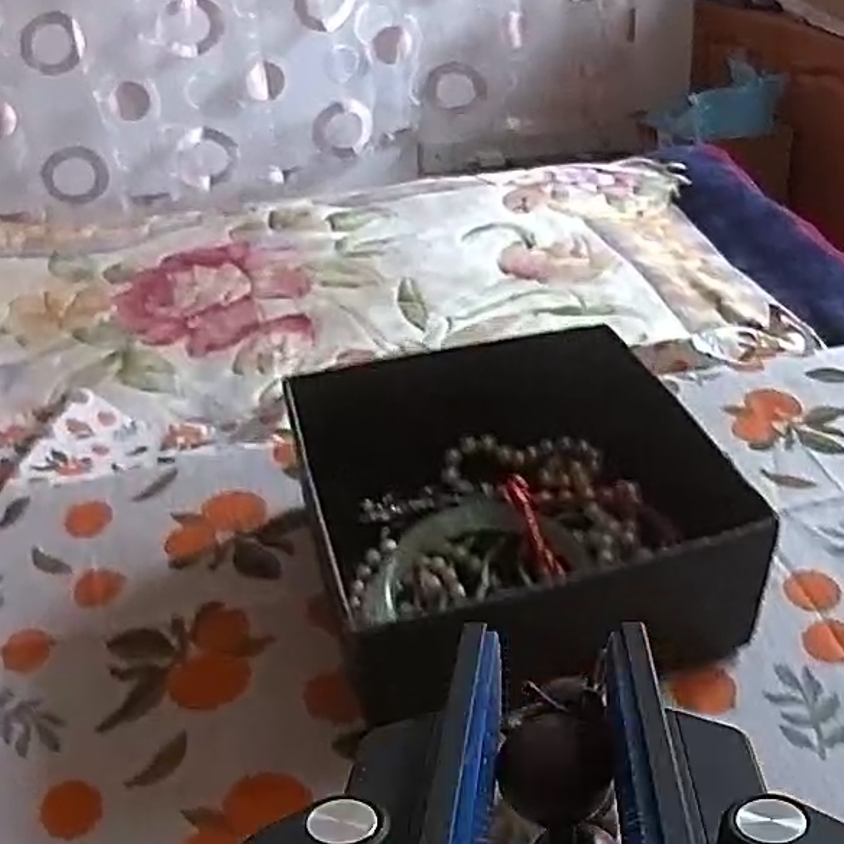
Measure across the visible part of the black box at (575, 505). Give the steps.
Actual size ≈ 14.6 cm
Opposite edges: (319, 553), (741, 475)
Size in pixels = sqrt((741 - 319)^2 + (553 - 475)^2) = 429 px
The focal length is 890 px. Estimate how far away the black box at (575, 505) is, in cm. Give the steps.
Depth = focal length * actual size / size in pixels = 890 * 14.6 / 429 = 30.3 cm
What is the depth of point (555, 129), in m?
2.190
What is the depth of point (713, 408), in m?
0.400
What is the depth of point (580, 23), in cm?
205.8
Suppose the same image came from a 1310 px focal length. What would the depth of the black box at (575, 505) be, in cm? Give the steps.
Depth = focal length * actual size / size in pixels = 1310 * 14.6 / 429 = 44.6 cm
